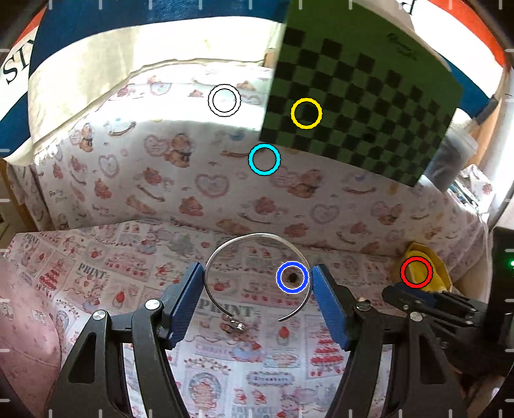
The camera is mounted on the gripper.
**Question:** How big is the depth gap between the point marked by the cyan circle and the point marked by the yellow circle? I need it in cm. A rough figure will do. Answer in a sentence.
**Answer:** Seen from the camera, the point marked by the cyan circle lies further off than the point marked by the yellow circle by about 5cm.

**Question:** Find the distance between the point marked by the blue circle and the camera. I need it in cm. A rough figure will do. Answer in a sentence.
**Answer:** Looking through the camera, the point marked by the blue circle is about 22cm away.

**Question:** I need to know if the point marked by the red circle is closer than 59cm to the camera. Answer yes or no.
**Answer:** Yes.

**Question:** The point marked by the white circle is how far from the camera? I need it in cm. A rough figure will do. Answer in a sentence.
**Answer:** The distance from the camera to the point marked by the white circle is 22cm.

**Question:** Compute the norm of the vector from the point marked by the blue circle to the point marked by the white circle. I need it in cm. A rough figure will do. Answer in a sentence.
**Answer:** The vector from the point marked by the blue circle to the point marked by the white circle has a length of 24cm.

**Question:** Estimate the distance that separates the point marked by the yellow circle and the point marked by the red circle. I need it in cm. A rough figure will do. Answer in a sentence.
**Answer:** The 3D distance between the point marked by the yellow circle and the point marked by the red circle comes to 31cm.

